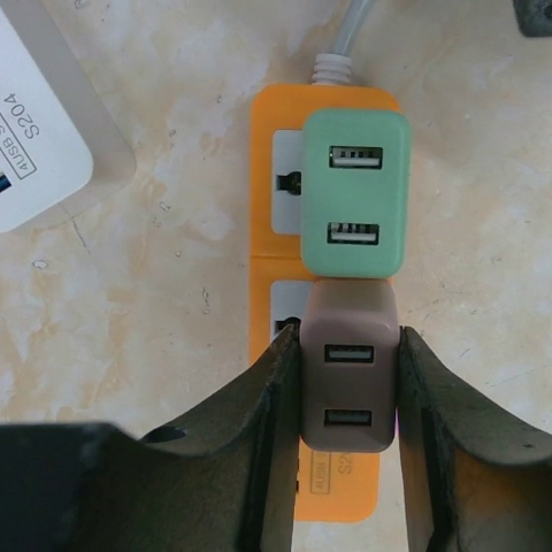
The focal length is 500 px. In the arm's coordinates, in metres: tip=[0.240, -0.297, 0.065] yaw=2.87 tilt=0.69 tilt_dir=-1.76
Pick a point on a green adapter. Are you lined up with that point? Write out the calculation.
Green adapter: pixel (354, 138)
Going straight down, the gripper lands at: (350, 340)
Gap right in the image ~ 0.002 m
Gap up in the image ~ 0.056 m
Image right, in the arm's axes = (cos(yaw), sin(yaw)) = (cos(2.87), sin(2.87)) = (-0.963, 0.268)
Image up, in the arm's axes = (-sin(yaw), cos(yaw)) = (-0.268, -0.963)
Move = gap right * image right + gap up * image up = 0.002 * (-0.963, 0.268) + 0.056 * (-0.268, -0.963) = (-0.017, -0.053) m
Goal = tip + move = (0.240, -0.297) + (-0.017, -0.053) = (0.223, -0.350) m
Distance to move = sqrt((-0.017)**2 + (-0.053)**2) = 0.056 m
Lined up (within 0.02 m)? 0.056 >= 0.02, so no
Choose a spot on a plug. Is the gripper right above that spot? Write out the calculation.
Plug: pixel (351, 328)
Going straight down, the gripper lands at: (350, 340)
Gap right in the image ~ 0.001 m
Gap up in the image ~ 0.010 m
Image right, in the arm's axes = (cos(yaw), sin(yaw)) = (cos(2.87), sin(2.87)) = (-0.963, 0.268)
Image up, in the arm's axes = (-sin(yaw), cos(yaw)) = (-0.268, -0.963)
Move = gap right * image right + gap up * image up = 0.001 * (-0.963, 0.268) + 0.010 * (-0.268, -0.963) = (-0.004, -0.009) m
Goal = tip + move = (0.240, -0.297) + (-0.004, -0.009) = (0.236, -0.306) m
Distance to move = sqrt((-0.004)**2 + (-0.009)**2) = 0.010 m
Lined up (within 0.02 m)? 0.010 < 0.02, so yes
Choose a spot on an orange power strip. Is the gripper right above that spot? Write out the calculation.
Orange power strip: pixel (337, 476)
Going straight down, the gripper lands at: (350, 340)
Gap right in the image ~ -0.007 m
Gap up in the image ~ -0.062 m
Image right, in the arm's axes = (cos(yaw), sin(yaw)) = (cos(2.87), sin(2.87)) = (-0.963, 0.268)
Image up, in the arm's axes = (-sin(yaw), cos(yaw)) = (-0.268, -0.963)
Move = gap right * image right + gap up * image up = -0.007 * (-0.963, 0.268) + (-0.062) * (-0.268, -0.963) = (0.023, 0.058) m
Goal = tip + move = (0.240, -0.297) + (0.023, 0.058) = (0.263, -0.239) m
Distance to move = sqrt(0.023**2 + 0.058**2) = 0.062 m
Lined up (within 0.02 m)? 0.062 >= 0.02, so no
